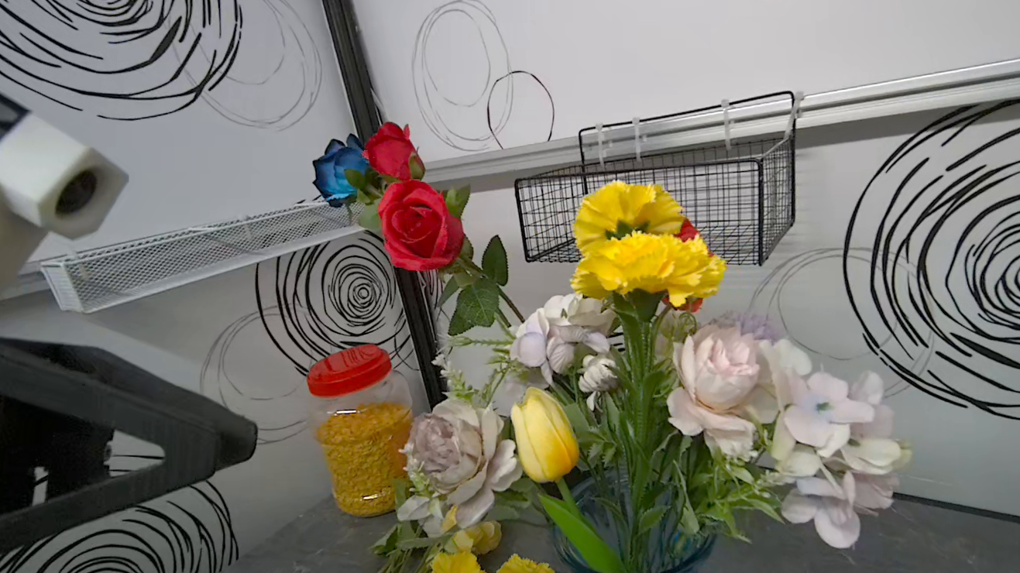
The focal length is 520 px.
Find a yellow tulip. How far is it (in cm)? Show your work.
Location: (548, 453)
Endpoints: (516, 444), (569, 424)
Apparent size = √((569 - 516)² + (444 - 424)²) = 57 px
Actual size ≈ 3.0 cm
Depth = focal length · actual size / apparent size = 520 · 3.0 / 57 = 27.4 cm
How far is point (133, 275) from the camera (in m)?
0.598
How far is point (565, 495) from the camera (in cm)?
29.1
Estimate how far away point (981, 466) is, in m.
0.584
